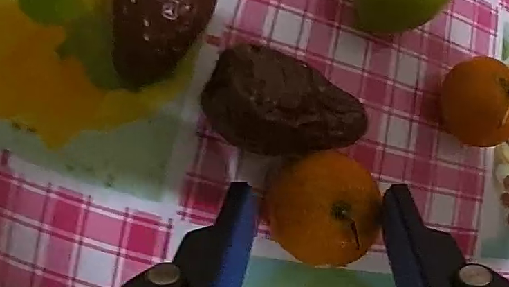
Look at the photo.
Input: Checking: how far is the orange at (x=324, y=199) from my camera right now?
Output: The depth is 11.5cm.
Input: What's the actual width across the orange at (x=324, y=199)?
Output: It's about 3.5cm across.
